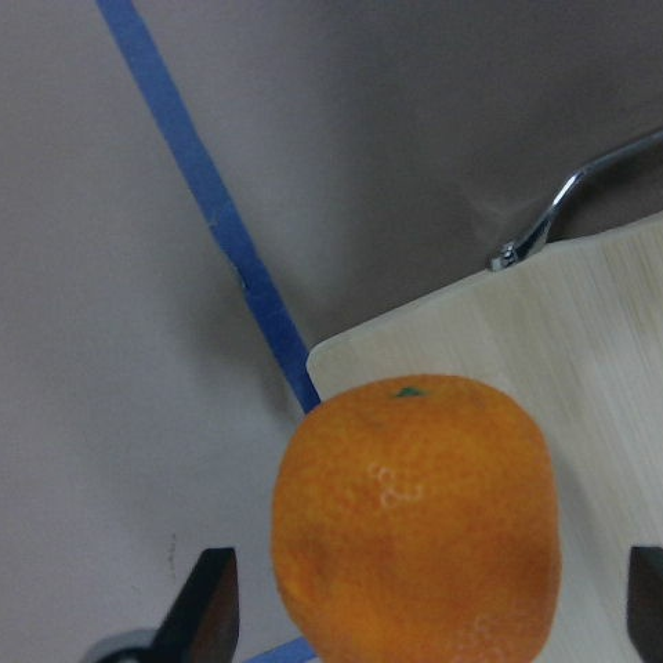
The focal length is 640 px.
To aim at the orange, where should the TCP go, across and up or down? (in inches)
0.2 in left / 0.8 in up
